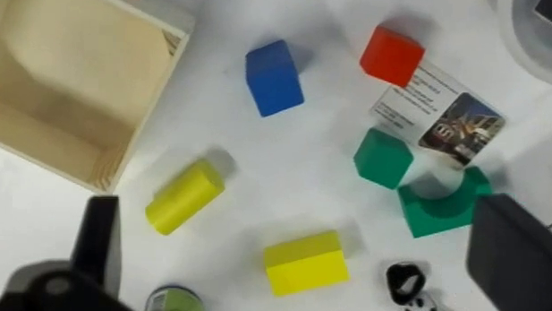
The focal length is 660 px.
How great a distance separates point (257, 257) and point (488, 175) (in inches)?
7.40

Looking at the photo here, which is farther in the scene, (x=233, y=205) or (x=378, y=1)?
(x=233, y=205)

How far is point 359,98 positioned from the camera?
491 millimetres

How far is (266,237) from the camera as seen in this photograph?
0.540 meters

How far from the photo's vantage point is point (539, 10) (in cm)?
39.3

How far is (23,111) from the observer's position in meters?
0.486

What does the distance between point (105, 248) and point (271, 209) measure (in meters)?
0.402

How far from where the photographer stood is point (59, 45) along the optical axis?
0.468 meters

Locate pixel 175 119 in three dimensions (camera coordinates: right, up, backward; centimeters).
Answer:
(-7.7, 2.7, -49.5)

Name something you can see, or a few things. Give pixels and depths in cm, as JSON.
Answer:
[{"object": "yellow cylinder", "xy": [185, 197], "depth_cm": 49.1}, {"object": "green square", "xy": [382, 158], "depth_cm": 47.9}, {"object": "green arch", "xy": [445, 204], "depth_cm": 51.7}, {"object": "yellow block", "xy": [307, 263], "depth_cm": 51.6}, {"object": "blue block", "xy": [276, 79], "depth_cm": 42.2}, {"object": "red cube", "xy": [394, 55], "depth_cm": 44.9}]

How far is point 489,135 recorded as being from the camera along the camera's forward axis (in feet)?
1.660

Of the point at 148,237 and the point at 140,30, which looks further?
the point at 148,237

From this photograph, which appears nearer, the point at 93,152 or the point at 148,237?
the point at 93,152

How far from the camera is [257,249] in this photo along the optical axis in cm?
54.5

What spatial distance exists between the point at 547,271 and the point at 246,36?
0.355 m

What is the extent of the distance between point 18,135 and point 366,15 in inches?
10.26

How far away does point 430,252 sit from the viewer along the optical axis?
547mm

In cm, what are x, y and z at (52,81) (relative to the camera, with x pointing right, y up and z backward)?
(-16.9, 5.6, -47.8)
